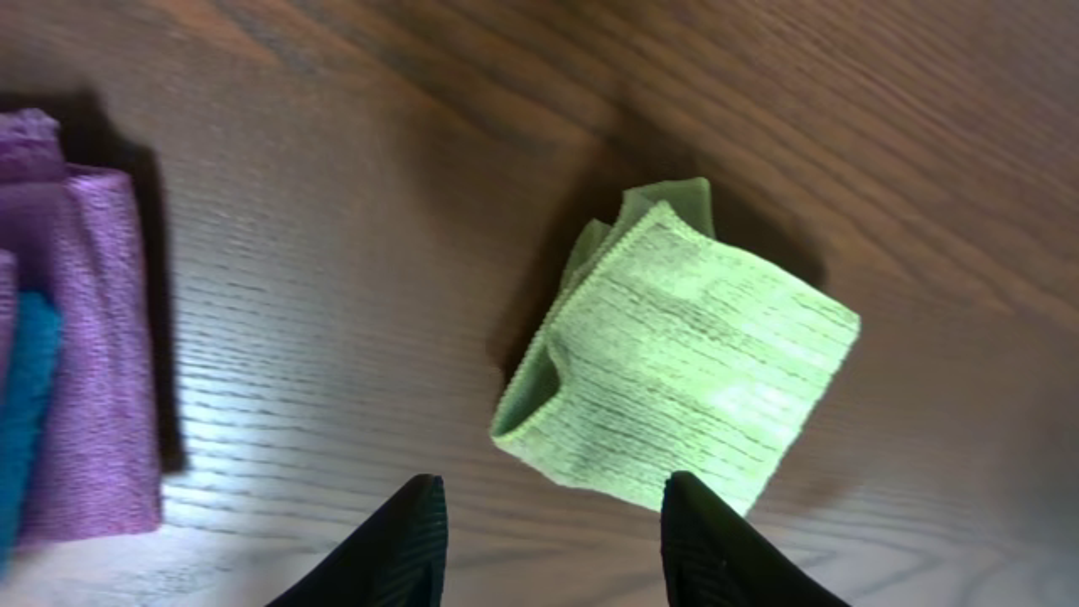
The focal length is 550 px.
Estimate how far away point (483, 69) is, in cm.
21.1
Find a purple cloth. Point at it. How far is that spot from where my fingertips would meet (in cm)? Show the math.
Where the fingertips would meet: pixel (538, 498), depth: about 9.5 cm
Purple cloth: pixel (69, 216), depth: about 15.3 cm
Ahead = object depth - fingertip depth = 15.3 - 9.5 = 5.8 cm
Right of the fingertips: about -13.3 cm
Down from the fingertips: about -5.9 cm
Distance = sqrt(ahead^2 + right^2 + down^2) = sqrt(5.8^2 + (-13.3)^2 + (-5.9)^2) = 15.7 cm
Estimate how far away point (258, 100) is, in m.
0.188
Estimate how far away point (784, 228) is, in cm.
27.8
